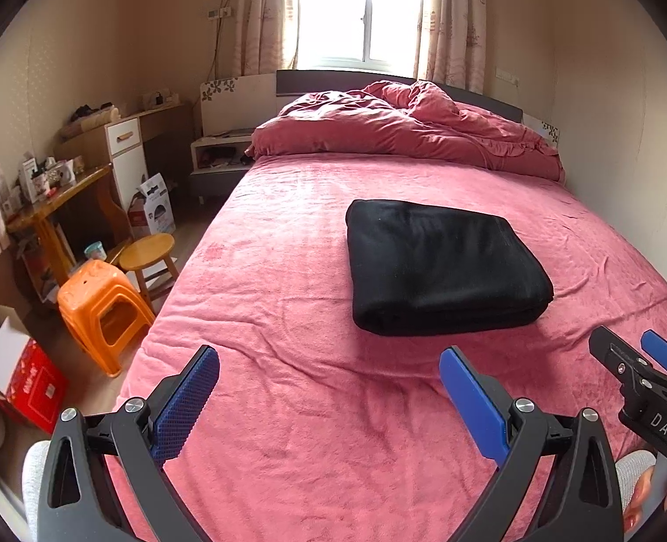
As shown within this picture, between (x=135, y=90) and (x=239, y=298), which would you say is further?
(x=135, y=90)

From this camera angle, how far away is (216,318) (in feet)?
1.094

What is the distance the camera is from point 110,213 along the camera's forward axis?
95.0cm

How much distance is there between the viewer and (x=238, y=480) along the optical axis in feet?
0.595

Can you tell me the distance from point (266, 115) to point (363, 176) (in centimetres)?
121.4

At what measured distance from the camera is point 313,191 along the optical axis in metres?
0.659

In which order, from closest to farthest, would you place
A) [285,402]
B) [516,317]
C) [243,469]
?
[243,469] → [285,402] → [516,317]

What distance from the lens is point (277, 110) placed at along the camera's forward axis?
60.66 inches

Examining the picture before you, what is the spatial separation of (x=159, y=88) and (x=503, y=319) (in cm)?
238.6

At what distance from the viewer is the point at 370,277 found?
0.310 meters

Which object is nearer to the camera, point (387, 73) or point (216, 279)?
point (216, 279)

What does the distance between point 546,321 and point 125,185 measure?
1.639m

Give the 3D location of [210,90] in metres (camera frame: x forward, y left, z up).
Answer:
(1.415, 0.832, 1.235)

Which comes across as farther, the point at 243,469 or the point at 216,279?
the point at 216,279

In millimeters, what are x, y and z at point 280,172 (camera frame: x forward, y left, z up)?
(788, 163, 303)

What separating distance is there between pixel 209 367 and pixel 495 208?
789 mm

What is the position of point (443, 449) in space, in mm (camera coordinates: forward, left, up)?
(209, -108, -175)

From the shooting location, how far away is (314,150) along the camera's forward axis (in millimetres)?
950

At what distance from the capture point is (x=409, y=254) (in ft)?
1.127

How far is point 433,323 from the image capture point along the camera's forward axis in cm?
30.6

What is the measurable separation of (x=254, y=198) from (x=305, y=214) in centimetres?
16.5

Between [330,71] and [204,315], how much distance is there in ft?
5.645

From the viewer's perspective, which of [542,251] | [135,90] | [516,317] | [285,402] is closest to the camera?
[285,402]
